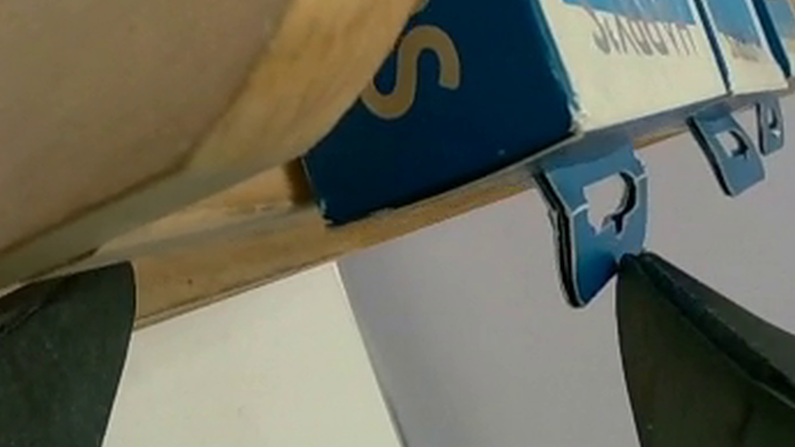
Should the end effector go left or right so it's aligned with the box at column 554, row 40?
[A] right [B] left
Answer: A
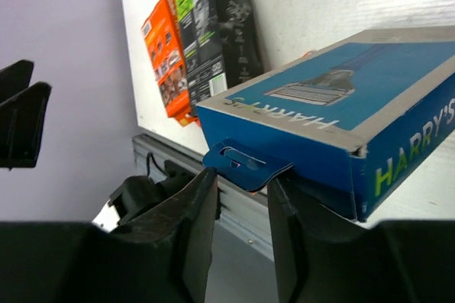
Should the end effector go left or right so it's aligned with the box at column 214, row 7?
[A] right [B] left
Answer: B
